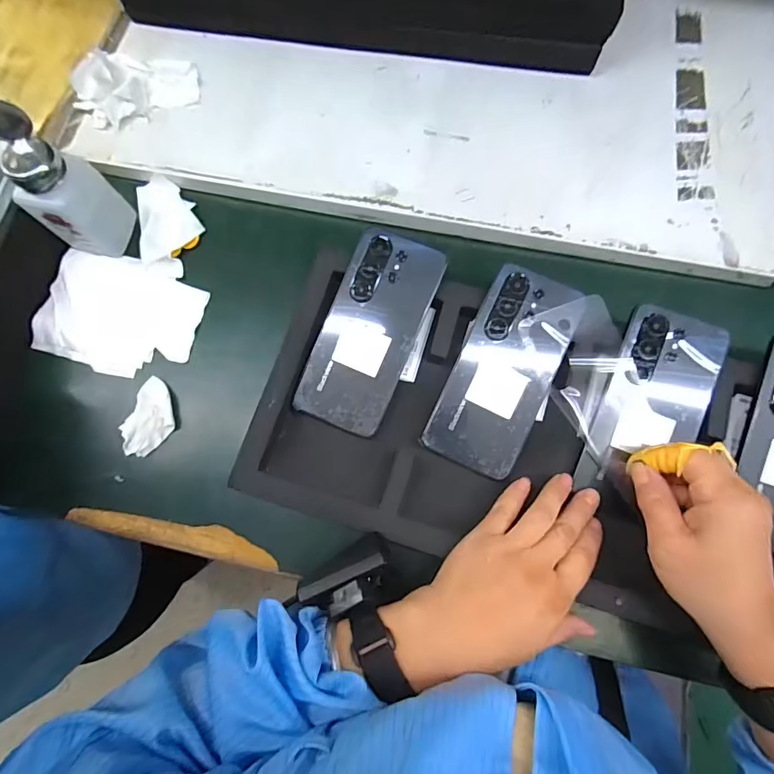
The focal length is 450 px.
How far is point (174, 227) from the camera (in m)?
0.43
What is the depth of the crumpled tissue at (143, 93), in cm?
44.7
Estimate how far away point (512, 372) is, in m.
0.36
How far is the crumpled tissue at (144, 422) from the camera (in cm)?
38.7
